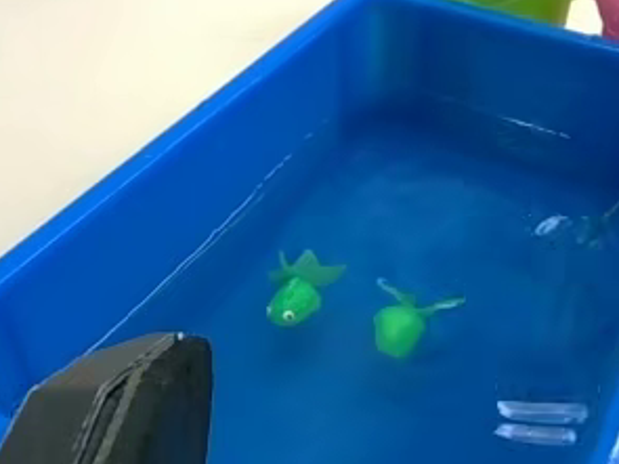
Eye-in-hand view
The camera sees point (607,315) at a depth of 30.6cm.
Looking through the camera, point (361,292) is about 32.2cm away.
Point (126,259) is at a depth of 28.9cm.
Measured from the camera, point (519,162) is 37.8cm away.
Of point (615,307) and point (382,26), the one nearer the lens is point (615,307).
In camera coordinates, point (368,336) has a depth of 30.2cm.
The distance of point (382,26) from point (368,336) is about 15.1cm.
